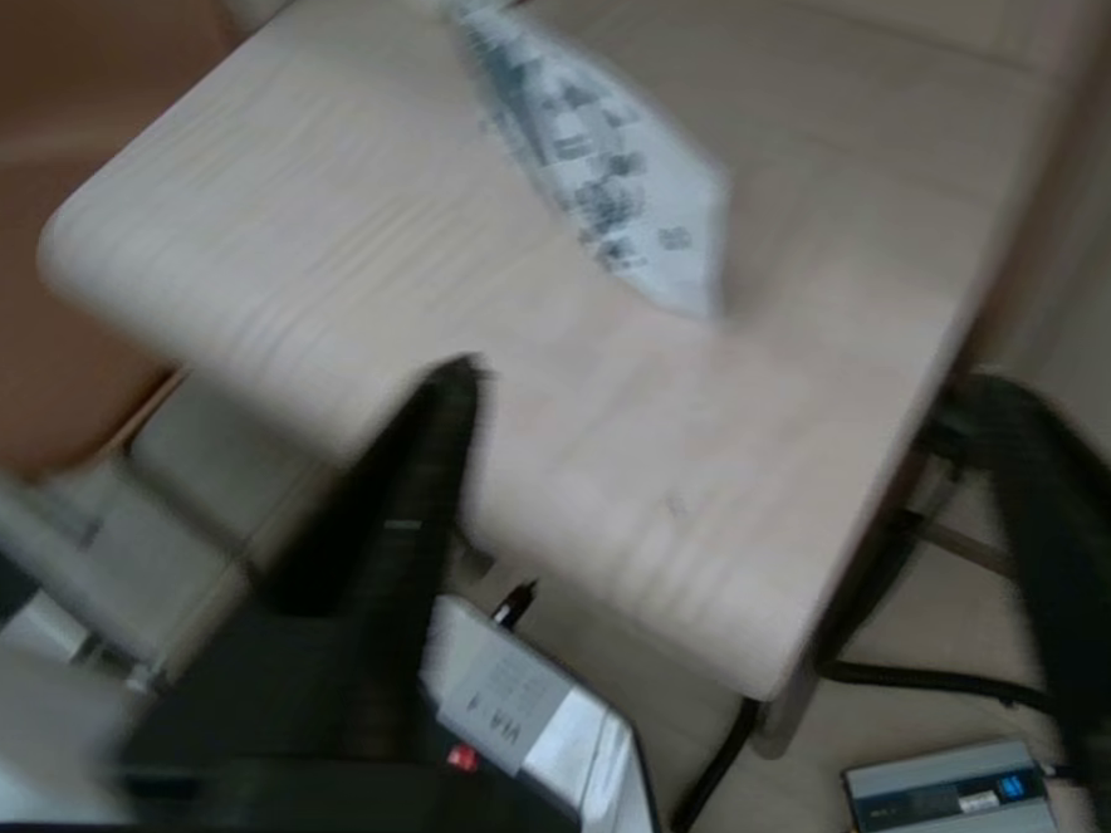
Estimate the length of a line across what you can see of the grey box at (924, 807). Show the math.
Physical size ~ 23.8 cm
Edges: (852, 822), (1046, 783)
Size in the image = sqrt((1046 - 852)**2 + (822 - 783)**2) = 198 px
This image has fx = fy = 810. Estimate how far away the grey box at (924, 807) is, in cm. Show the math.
Depth = focal length * physical size / size in the image = 810 * 23.8 / 198 = 97.4 cm
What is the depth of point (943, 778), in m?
1.006
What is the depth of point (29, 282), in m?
0.845
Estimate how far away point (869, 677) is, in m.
1.095
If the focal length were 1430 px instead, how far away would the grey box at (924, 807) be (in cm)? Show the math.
Depth = focal length * physical size / size in the image = 1430 * 23.8 / 198 = 171.9 cm
